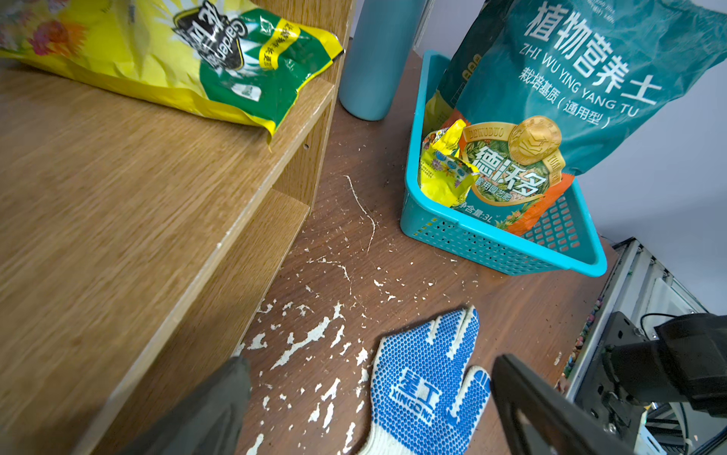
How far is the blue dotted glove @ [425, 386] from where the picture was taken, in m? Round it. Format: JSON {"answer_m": 0.27}
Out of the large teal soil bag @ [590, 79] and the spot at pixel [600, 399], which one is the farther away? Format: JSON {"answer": "spot at pixel [600, 399]"}
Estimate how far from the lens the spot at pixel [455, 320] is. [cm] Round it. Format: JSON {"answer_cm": 31}
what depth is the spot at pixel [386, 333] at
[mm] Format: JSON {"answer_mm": 289}
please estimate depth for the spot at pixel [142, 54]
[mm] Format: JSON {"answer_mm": 116}
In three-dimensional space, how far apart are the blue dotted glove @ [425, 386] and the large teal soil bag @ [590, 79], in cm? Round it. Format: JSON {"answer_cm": 34}
